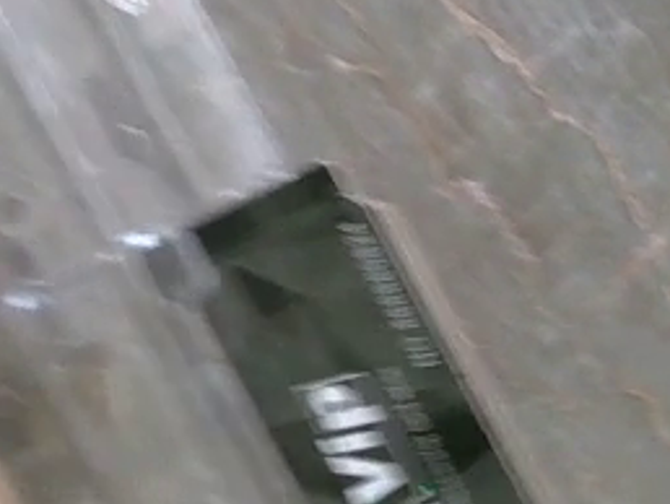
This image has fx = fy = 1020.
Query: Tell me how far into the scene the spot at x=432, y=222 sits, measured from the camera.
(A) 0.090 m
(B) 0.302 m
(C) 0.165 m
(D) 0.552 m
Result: B
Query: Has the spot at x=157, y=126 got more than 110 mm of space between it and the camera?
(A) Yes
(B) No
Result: A
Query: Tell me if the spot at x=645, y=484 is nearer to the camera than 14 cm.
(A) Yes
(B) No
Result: B
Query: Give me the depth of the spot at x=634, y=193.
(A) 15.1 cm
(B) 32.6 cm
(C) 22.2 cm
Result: B
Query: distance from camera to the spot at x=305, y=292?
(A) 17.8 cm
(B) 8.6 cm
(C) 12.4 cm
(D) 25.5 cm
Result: A
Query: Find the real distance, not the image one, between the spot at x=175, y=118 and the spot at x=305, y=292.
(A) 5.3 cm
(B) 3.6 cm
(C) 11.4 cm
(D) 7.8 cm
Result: C
